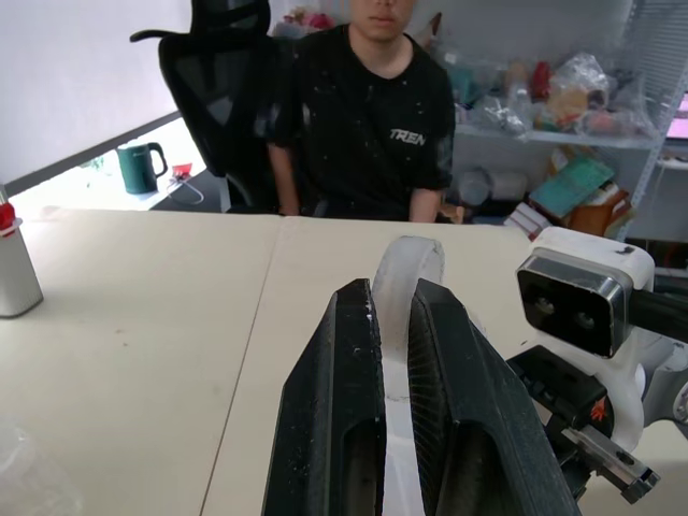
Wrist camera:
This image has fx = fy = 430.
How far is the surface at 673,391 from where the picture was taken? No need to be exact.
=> Approximately 228 millimeters.
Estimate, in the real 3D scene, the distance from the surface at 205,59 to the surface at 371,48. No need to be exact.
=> Approximately 372 millimeters.
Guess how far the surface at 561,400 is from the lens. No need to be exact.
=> Approximately 170 millimeters.
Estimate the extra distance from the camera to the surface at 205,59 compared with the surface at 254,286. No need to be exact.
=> Approximately 429 millimeters.
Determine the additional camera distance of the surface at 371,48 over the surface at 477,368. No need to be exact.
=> Approximately 784 millimeters.
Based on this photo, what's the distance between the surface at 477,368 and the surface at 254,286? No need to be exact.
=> Approximately 458 millimeters.
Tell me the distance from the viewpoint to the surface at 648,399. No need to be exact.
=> Approximately 221 millimeters.
